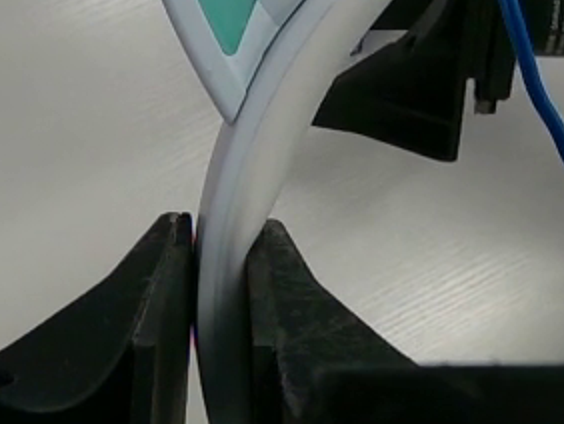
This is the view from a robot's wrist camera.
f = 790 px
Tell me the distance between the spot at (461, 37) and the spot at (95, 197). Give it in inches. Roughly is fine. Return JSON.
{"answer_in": 9}
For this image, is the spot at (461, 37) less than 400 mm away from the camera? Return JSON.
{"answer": true}
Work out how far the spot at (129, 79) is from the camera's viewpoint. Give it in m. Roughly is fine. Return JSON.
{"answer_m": 0.44}
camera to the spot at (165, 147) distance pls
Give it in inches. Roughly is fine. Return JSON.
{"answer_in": 18}
